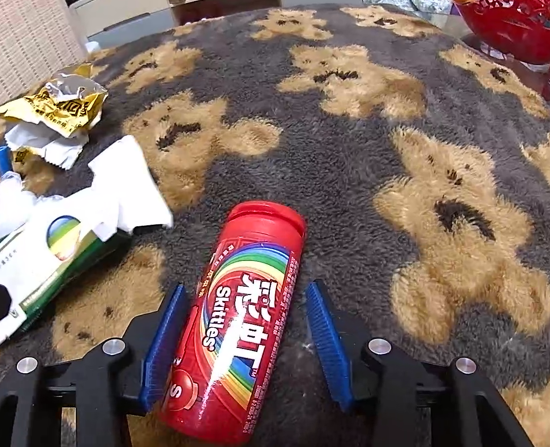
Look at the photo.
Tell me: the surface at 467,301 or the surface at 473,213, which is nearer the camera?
the surface at 467,301
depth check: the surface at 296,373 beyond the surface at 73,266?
no
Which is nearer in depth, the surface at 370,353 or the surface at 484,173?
the surface at 370,353
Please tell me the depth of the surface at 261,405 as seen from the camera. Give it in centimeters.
9 cm
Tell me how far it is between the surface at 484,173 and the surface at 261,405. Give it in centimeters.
17 cm
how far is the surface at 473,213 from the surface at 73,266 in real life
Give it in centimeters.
20 cm
